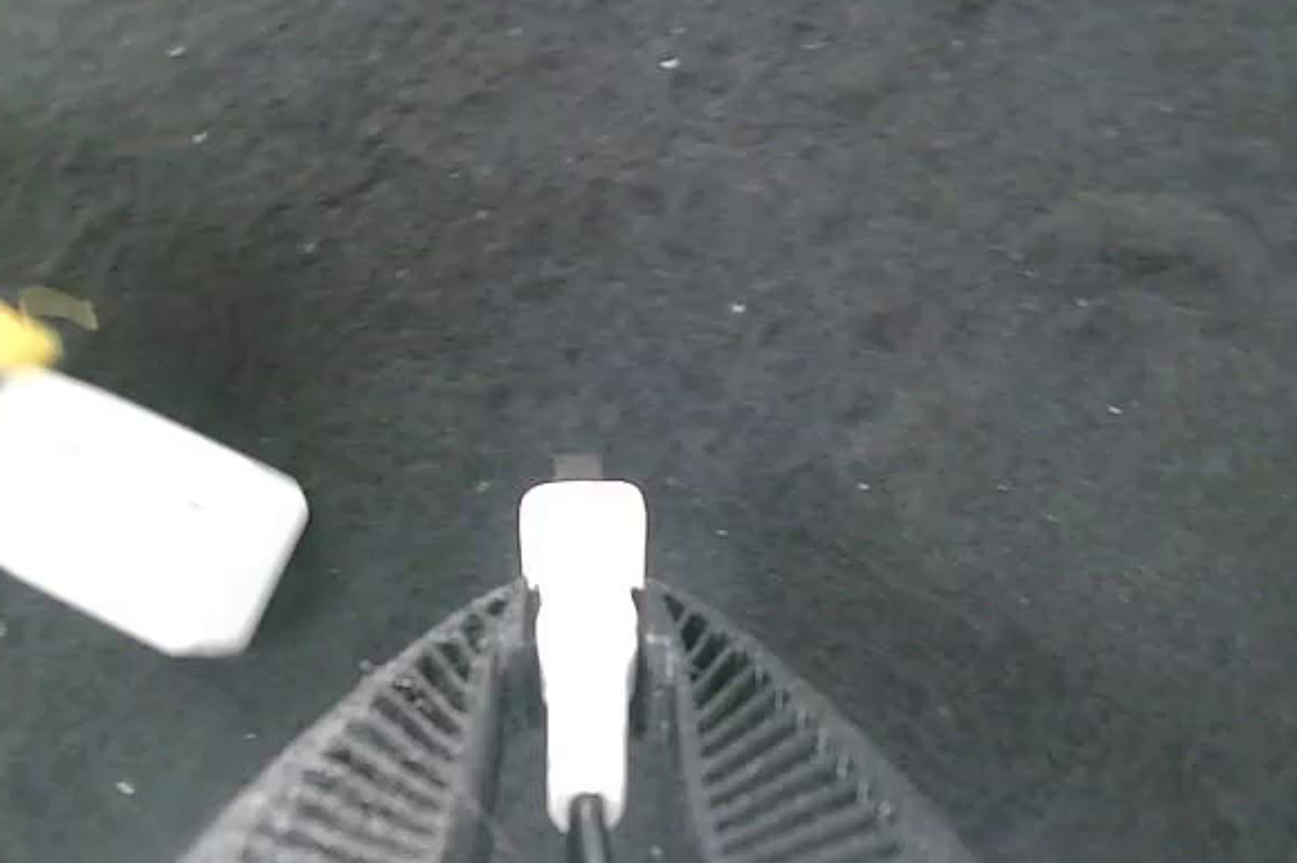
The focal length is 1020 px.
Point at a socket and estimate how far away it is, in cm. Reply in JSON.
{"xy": [120, 540], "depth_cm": 15.7}
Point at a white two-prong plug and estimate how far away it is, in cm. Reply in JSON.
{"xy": [585, 632], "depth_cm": 12.0}
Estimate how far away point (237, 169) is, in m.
0.186
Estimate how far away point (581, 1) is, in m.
0.187
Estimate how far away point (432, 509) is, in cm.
17.6
